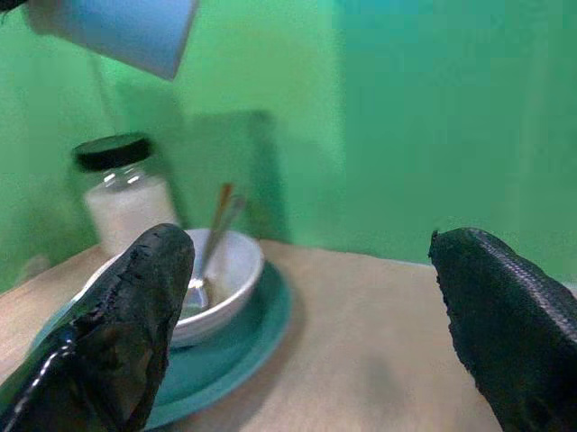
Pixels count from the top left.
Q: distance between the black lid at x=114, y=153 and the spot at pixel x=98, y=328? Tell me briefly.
Around 44.1 cm, point to point.
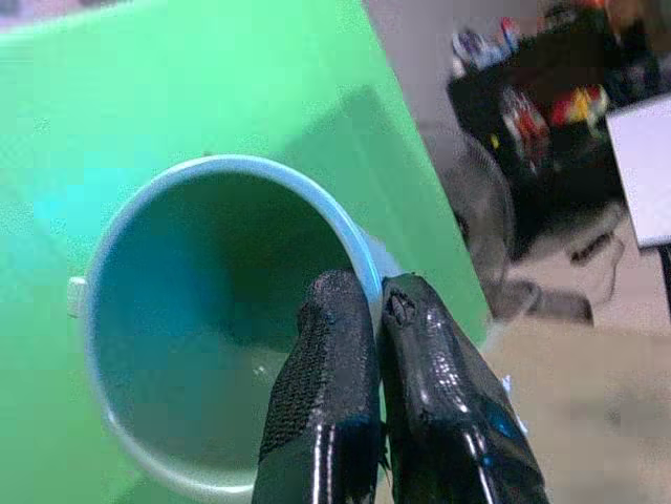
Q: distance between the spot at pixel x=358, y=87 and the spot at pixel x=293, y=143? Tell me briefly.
Around 10.7 cm, point to point.
